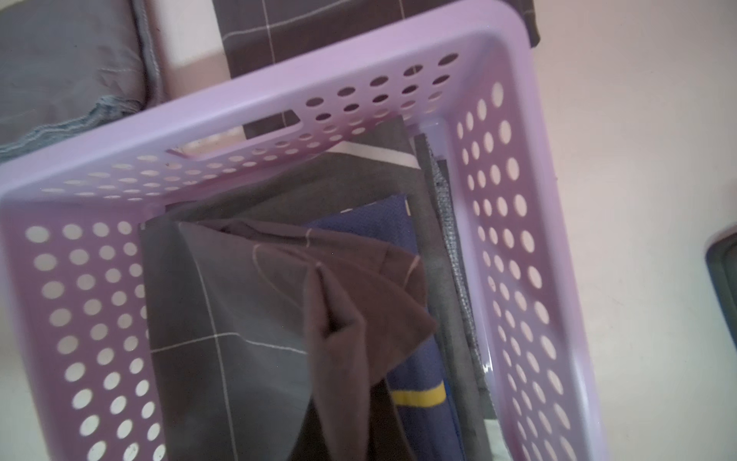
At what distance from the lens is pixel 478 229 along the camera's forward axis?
15.8 cm

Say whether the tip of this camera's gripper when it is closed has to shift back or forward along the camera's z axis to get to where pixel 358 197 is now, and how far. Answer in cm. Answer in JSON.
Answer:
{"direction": "forward", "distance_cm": 4.8}

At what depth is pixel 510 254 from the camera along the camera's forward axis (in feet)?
0.421

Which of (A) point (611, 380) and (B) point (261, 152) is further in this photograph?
(A) point (611, 380)

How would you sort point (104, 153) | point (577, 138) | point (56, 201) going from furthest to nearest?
1. point (577, 138)
2. point (56, 201)
3. point (104, 153)

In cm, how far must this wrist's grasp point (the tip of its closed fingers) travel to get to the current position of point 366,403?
2.7

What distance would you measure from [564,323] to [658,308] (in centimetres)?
13.9

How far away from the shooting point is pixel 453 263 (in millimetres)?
168

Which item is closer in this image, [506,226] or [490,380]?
[506,226]

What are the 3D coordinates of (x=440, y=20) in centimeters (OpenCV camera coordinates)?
(2.9, -7.0, 9.2)

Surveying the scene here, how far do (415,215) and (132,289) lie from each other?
195 millimetres

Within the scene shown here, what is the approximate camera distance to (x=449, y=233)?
0.545ft

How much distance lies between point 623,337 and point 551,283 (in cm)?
13.5

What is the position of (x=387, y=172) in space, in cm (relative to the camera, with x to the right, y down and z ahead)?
(1.5, -2.9, 13.9)

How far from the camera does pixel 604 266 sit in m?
0.171

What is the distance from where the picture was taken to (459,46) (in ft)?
0.321

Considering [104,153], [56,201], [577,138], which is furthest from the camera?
[577,138]

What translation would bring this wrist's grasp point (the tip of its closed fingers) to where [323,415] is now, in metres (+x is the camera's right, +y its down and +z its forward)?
(-0.010, -0.007, -0.029)

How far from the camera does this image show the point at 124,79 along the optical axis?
177 millimetres

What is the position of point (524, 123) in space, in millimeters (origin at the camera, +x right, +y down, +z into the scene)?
(60, -36, 94)

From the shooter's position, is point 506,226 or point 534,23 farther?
point 534,23

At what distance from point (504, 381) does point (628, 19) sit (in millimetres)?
230

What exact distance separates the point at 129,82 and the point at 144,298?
0.140 metres

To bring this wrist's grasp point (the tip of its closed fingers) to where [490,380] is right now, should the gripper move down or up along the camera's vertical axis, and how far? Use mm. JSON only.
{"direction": "down", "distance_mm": 47}

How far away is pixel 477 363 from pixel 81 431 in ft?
0.785

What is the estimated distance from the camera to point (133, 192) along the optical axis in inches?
6.18

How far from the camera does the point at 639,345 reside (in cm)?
17.2
